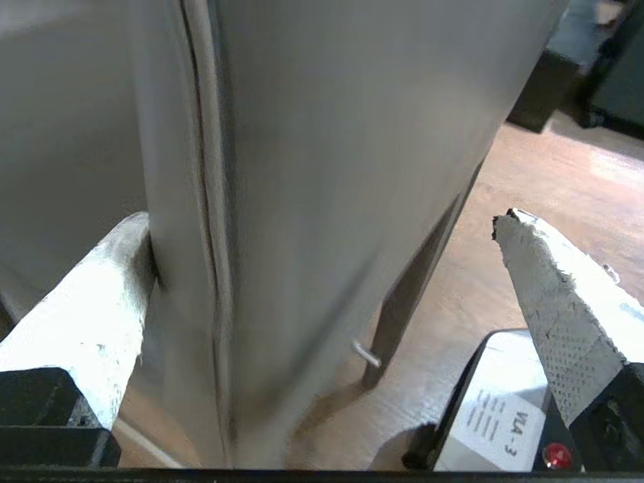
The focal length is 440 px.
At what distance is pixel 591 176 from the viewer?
4.574ft

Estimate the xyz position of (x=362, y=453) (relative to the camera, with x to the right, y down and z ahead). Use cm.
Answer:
(6.8, 36.2, 74.4)

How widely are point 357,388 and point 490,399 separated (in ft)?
0.953

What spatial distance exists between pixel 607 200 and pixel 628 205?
6.0 cm

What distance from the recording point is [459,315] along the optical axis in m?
0.970

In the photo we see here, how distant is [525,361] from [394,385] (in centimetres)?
28.3

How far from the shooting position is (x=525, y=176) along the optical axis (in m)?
1.339

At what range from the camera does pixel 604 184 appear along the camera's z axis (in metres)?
1.379

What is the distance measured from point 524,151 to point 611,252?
40.5cm

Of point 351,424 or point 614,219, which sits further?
point 614,219

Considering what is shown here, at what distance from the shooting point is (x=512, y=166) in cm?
135.6

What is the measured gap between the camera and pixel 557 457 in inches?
21.05

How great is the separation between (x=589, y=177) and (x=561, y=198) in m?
0.174

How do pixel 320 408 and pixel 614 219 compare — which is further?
pixel 614 219

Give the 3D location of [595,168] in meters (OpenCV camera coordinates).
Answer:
(0.855, -0.231, 1.429)

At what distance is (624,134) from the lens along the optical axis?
1.588 meters

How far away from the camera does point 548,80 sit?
136.2 centimetres

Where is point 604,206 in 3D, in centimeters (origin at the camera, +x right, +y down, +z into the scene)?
(80.9, -9.9, 130.7)

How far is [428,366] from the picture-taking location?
0.876 meters

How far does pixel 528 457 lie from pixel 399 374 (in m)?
0.334
